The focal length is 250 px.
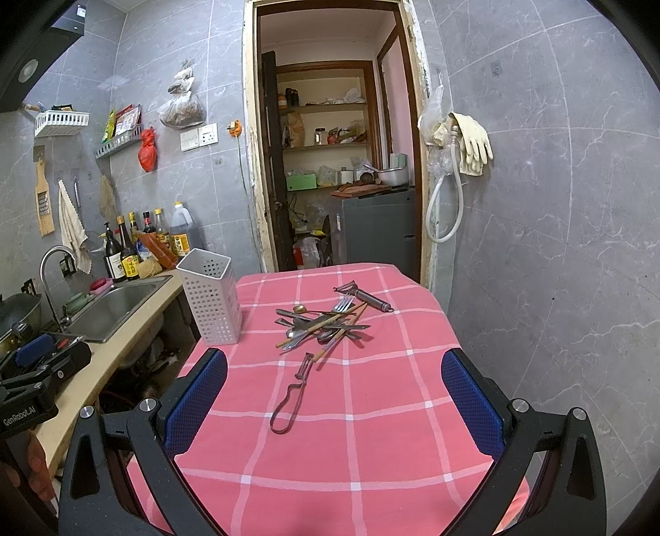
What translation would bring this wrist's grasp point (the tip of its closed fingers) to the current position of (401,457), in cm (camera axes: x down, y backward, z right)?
(15.6, -8.6, 7.4)

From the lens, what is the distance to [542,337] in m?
0.524

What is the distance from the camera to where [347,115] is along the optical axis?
1.974 metres

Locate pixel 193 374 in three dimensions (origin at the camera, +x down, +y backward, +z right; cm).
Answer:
(3.6, -8.0, -5.2)

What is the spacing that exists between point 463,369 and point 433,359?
298mm

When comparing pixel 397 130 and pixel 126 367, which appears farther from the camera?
pixel 397 130

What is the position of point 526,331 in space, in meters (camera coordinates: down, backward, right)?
(0.165, -0.600, 0.602)

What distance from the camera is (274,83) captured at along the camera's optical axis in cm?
136.8

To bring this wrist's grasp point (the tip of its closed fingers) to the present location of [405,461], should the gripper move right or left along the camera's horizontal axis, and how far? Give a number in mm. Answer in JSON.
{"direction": "right", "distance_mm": 77}

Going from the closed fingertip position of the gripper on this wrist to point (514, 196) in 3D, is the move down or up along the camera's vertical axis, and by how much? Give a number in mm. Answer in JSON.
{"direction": "up", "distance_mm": 286}

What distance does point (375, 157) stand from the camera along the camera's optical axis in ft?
6.525

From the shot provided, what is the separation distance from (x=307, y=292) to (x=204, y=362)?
51.1 centimetres

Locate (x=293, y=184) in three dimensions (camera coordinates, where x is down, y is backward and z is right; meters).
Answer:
(-0.782, -2.004, -0.322)

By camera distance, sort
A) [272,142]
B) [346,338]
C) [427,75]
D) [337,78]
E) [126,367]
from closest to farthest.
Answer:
[346,338] → [126,367] → [427,75] → [272,142] → [337,78]

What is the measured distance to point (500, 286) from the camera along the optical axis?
2.429 feet

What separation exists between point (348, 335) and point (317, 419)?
177 millimetres

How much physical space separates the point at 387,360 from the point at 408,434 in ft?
0.440

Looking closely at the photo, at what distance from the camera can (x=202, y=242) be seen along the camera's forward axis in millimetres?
982

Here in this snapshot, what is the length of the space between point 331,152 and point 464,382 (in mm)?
2344

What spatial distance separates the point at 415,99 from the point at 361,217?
2.262ft

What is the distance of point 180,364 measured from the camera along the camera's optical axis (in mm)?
882

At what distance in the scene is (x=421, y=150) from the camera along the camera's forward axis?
929 mm

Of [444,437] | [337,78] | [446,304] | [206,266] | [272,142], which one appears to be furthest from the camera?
[337,78]

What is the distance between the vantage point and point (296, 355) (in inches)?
15.85

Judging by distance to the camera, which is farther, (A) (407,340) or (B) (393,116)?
(B) (393,116)

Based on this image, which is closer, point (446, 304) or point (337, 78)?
point (446, 304)

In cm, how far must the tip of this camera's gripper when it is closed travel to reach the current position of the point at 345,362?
26.3
